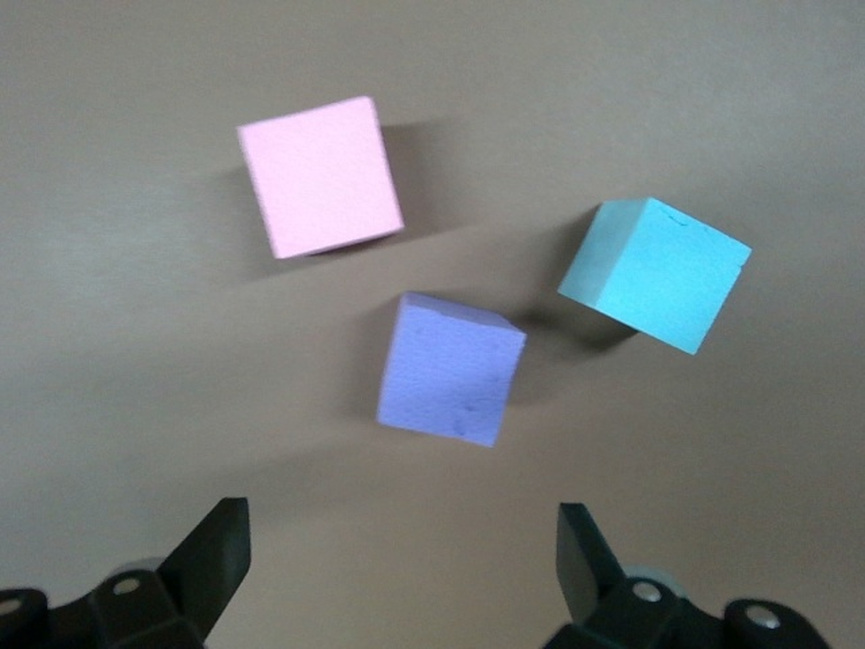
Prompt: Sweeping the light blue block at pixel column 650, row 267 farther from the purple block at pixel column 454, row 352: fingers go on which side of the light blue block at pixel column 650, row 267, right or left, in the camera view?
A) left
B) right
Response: A)

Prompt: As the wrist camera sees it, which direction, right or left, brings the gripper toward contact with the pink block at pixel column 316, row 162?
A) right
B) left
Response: B)

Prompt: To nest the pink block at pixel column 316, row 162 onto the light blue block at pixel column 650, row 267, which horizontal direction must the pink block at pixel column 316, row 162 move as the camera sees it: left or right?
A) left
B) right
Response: B)

